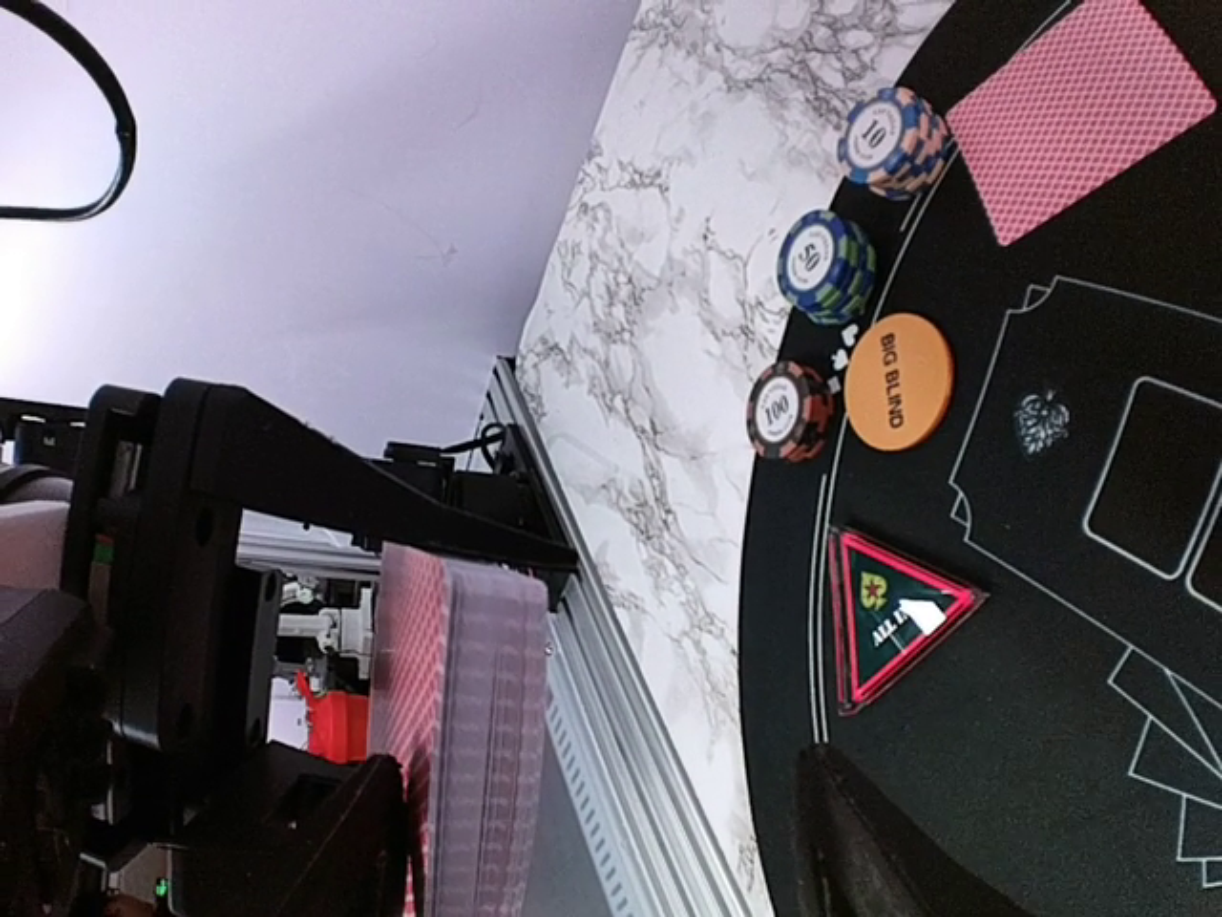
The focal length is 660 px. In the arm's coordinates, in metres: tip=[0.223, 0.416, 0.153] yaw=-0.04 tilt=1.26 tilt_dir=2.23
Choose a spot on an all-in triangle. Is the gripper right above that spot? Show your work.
All-in triangle: at (898, 606)
Going straight down, the gripper lands at: (602, 787)
Offset right in the image ≈ -0.044 m (measured in the arm's xy plane; from this camera angle, the point appears right of the landing spot)
Offset up in the image ≈ 0.038 m
Image right, in the arm's axes = (cos(yaw), sin(yaw)) = (cos(-0.04), sin(-0.04)) = (0.999, -0.040)
Image up, in the arm's axes = (-sin(yaw), cos(yaw)) = (0.040, 0.999)
Move = offset right * image right + offset up * image up = -0.044 * (0.999, -0.040) + 0.038 * (0.040, 0.999) = (-0.042, 0.040) m
Target = tip + move = (0.223, 0.416) + (-0.042, 0.040) = (0.181, 0.456) m
Distance to move = sqrt((-0.042)^2 + 0.040^2) = 0.058 m
Lined up (within 0.02 m)? 0.058 >= 0.02, so no
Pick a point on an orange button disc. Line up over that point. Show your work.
Orange button disc: at (902, 367)
Going straight down, the gripper lands at: (602, 787)
Offset right in the image ≈ -0.026 m (measured in the arm's xy plane; from this camera angle, the point appears right of the landing spot)
Offset up in the image ≈ 0.118 m
Image right, in the arm's axes = (cos(yaw), sin(yaw)) = (cos(-0.04), sin(-0.04)) = (0.999, -0.040)
Image up, in the arm's axes = (-sin(yaw), cos(yaw)) = (0.040, 0.999)
Move = offset right * image right + offset up * image up = -0.026 * (0.999, -0.040) + 0.118 * (0.040, 0.999) = (-0.021, 0.119) m
Target = tip + move = (0.223, 0.416) + (-0.021, 0.119) = (0.202, 0.535) m
Distance to move = sqrt((-0.021)^2 + 0.119^2) = 0.121 m
Lined up before moving (within 0.02 m)? 0.121 >= 0.02, so no
